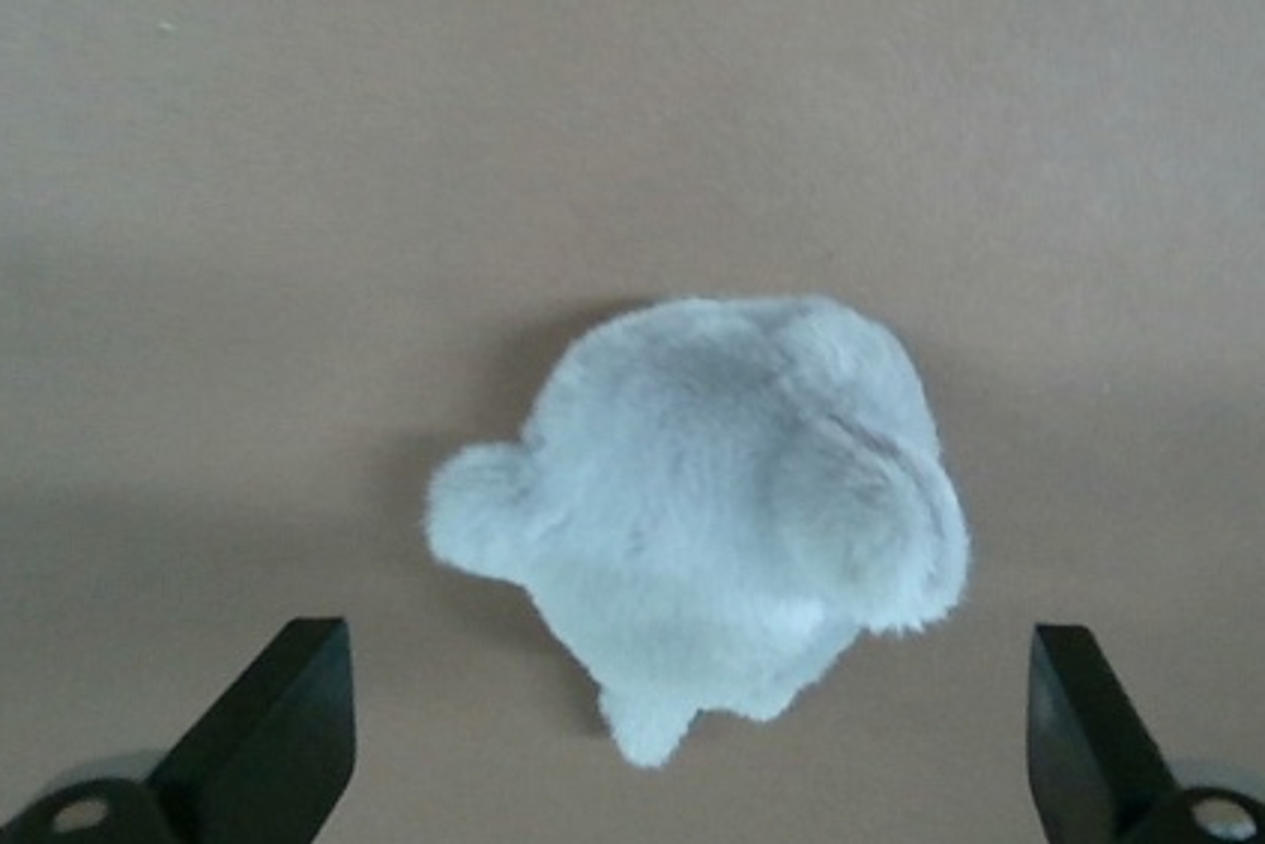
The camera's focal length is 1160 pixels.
Prompt: How wide is the plush toy from the gripper's point of view? Roughly is fine.
Response: 9 cm

Prompt: How much distance separates the camera from the plush toy? Roughly is fine.
Response: 21 cm

